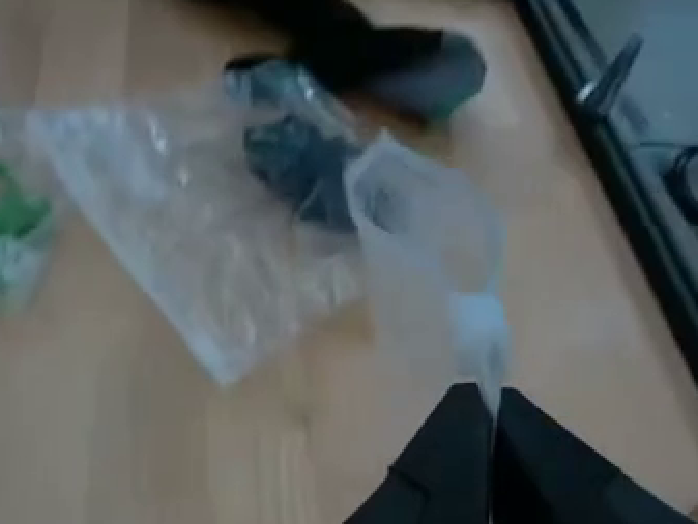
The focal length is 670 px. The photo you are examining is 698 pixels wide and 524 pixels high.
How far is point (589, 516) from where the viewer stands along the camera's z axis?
0.200 ft

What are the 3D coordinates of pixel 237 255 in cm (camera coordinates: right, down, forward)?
(-5.4, -0.2, 34.1)

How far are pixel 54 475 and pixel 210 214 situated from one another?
5.76 inches

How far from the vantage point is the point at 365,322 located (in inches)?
13.05

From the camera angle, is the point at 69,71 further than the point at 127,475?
Yes

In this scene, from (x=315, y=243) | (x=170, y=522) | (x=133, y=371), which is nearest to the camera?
(x=170, y=522)

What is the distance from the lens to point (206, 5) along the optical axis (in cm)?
47.2

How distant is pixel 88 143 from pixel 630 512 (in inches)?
13.77

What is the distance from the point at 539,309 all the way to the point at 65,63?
302mm

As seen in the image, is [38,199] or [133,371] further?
[38,199]

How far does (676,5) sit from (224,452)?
2706 mm

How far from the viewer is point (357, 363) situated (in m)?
0.32

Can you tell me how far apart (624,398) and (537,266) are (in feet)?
0.30

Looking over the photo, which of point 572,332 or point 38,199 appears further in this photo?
point 572,332

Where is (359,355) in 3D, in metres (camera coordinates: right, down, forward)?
(0.006, 0.045, 0.319)

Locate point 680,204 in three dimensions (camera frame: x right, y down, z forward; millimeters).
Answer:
(839, -147, 1638)

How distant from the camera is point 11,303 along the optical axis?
11.76 inches

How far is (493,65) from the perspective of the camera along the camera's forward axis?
1.673 feet

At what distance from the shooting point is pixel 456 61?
0.42 m

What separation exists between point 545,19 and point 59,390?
0.45 meters

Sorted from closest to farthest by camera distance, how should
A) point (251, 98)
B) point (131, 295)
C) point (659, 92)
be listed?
point (131, 295), point (251, 98), point (659, 92)

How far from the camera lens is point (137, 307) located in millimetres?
311

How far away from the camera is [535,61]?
1.726 feet
